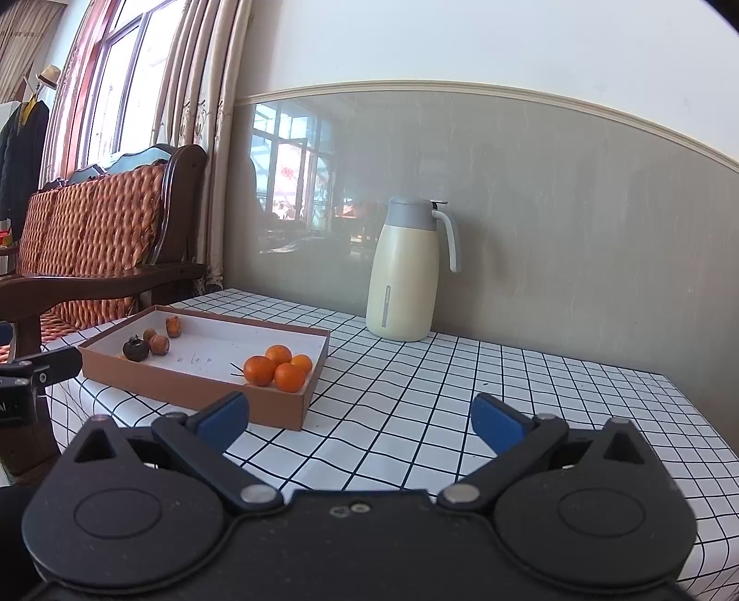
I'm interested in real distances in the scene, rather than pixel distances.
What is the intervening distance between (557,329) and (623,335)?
169mm

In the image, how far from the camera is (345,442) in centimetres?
34.6

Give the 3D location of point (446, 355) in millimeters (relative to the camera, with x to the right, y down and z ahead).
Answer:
(153, 73, 610)

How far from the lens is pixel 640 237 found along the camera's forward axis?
555 mm

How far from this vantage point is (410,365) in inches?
21.99

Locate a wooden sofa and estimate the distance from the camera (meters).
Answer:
(93, 245), 0.862 meters

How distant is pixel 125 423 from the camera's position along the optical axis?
12.06 inches

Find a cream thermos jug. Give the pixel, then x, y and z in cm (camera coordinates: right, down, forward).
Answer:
(407, 273), at (8.3, -7.5, 62.4)

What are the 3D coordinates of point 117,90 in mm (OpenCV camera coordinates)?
(-1370, -1259, 1255)

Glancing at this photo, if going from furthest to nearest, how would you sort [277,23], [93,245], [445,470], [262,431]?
[93,245], [277,23], [262,431], [445,470]

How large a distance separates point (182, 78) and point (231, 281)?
26.73 inches

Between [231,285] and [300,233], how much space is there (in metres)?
0.277

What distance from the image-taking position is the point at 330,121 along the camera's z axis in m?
0.754

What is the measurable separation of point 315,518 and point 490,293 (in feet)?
2.364

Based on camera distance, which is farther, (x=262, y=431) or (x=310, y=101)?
(x=310, y=101)

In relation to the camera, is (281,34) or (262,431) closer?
(262,431)

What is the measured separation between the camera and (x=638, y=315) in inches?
23.13

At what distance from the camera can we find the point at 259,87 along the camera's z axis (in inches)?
32.22

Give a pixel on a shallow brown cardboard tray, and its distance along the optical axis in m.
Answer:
[194, 393], 0.351 m

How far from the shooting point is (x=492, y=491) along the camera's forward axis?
0.186ft
